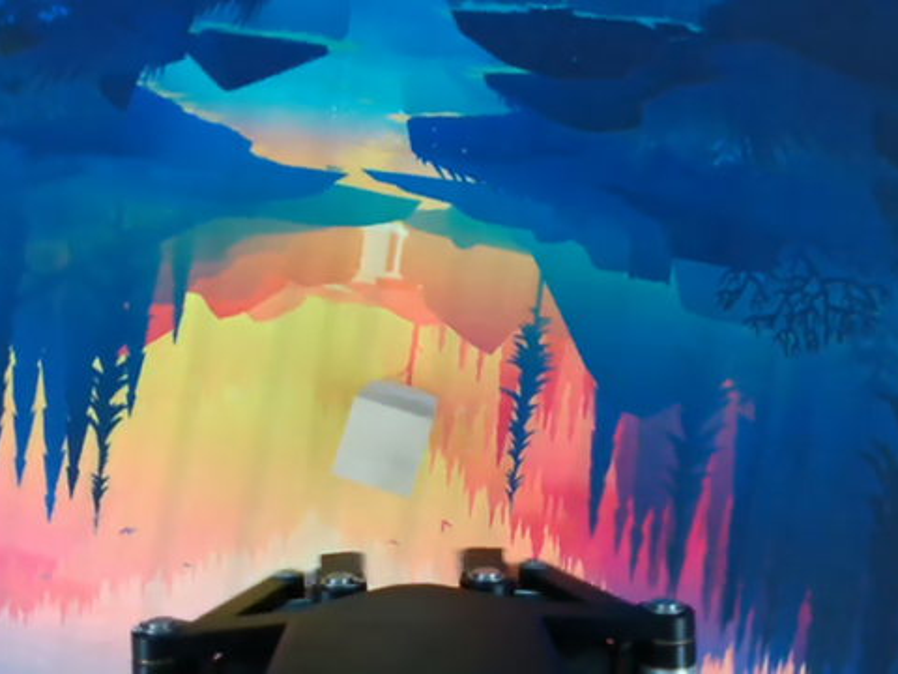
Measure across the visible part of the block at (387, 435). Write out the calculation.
Real size ≈ 3.1 cm
Edge pixels: (346, 422), (428, 449)
Apparent size = √((428 - 346)² + (449 - 422)²) = 86 px
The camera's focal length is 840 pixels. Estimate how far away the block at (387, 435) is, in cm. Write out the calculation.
Distance from the camera = focal length × real size / apparent size = 840 × 3.1 / 86 = 30.3 cm
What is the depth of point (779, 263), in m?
0.409
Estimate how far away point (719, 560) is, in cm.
42.3
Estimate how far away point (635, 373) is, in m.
0.416
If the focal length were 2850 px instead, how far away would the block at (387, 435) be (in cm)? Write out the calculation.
Distance from the camera = focal length × real size / apparent size = 2850 × 3.1 / 86 = 102.7 cm
